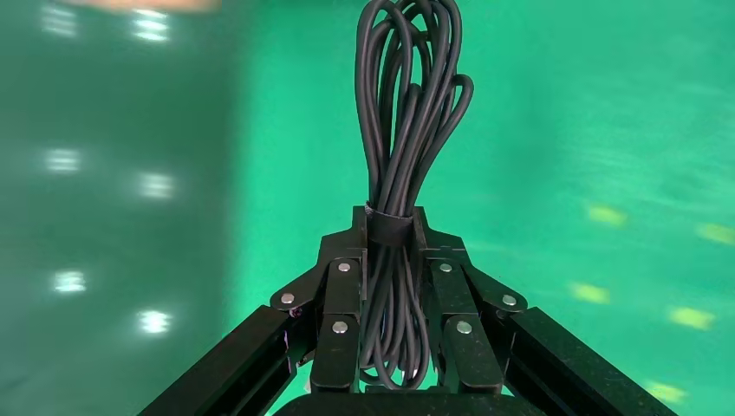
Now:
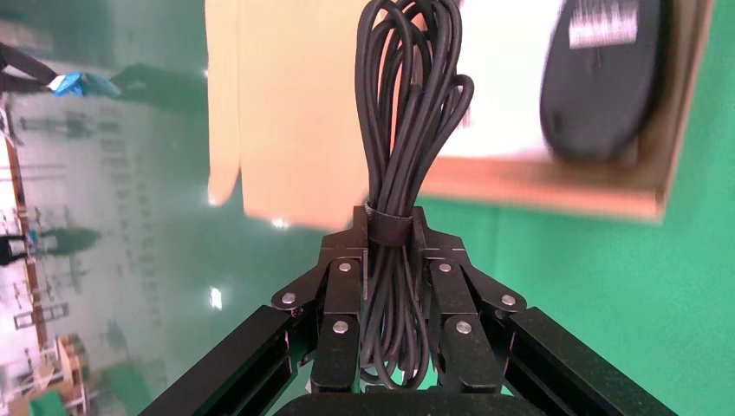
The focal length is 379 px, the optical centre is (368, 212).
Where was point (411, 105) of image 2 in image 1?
moved
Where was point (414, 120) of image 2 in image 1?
moved
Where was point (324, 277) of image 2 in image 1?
on the gripper
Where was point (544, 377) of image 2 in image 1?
on the gripper
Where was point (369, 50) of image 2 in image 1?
moved
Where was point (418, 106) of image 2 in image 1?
moved
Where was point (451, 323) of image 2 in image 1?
on the gripper
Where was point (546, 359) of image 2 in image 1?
on the gripper
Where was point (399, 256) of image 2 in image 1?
moved
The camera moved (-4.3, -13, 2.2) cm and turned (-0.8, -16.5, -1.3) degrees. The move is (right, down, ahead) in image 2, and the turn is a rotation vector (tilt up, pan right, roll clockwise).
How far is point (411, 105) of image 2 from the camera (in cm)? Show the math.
Match in image 1: it moved, so can't triangulate
Depth by eye ≈ 14.0 cm
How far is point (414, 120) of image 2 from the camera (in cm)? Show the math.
Match in image 1: it moved, so can't triangulate
Depth by eye ≈ 14.2 cm
